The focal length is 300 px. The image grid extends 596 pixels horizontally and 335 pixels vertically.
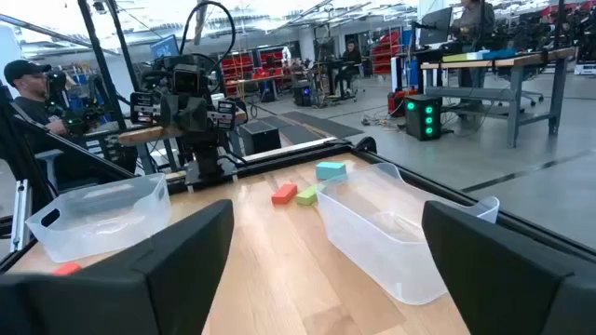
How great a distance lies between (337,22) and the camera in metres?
5.235

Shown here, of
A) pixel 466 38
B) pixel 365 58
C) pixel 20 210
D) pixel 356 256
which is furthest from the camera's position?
pixel 365 58

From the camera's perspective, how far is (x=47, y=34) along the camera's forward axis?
4081 mm

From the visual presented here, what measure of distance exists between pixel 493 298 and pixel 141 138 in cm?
199.9

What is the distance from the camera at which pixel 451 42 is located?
11.600ft

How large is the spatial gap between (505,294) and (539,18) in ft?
12.417

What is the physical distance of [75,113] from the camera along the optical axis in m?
1.864

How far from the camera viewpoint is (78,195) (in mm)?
573

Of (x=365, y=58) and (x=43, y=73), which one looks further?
(x=365, y=58)

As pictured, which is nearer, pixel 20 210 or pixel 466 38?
pixel 20 210

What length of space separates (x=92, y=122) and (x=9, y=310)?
2.429 meters

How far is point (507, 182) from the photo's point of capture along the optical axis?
7.451ft

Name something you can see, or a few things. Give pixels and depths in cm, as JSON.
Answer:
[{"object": "green-lit box", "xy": [424, 117], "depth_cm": 354.6}]

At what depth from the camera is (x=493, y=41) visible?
129.03 inches

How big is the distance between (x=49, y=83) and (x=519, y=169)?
3.452 metres

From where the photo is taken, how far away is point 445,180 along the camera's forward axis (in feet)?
8.144

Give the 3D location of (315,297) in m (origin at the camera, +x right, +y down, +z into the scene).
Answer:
(0.020, 0.148, 0.329)

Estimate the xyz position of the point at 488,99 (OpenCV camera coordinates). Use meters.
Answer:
(1.996, -0.680, 3.071)
